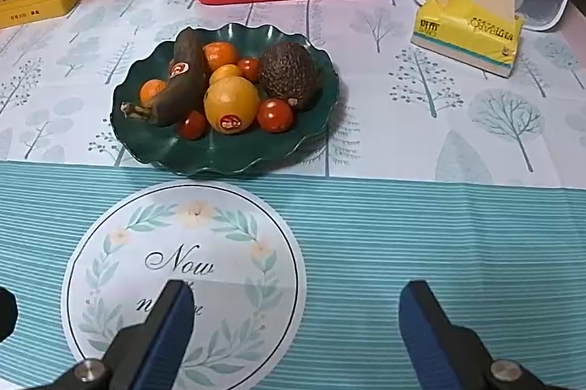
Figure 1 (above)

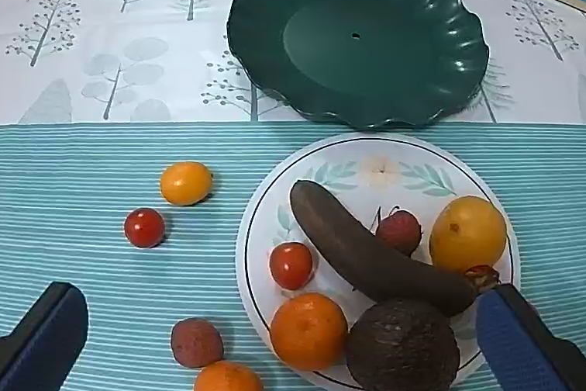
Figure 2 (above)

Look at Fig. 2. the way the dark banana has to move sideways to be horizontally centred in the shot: left.
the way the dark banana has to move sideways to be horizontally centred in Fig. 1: right.
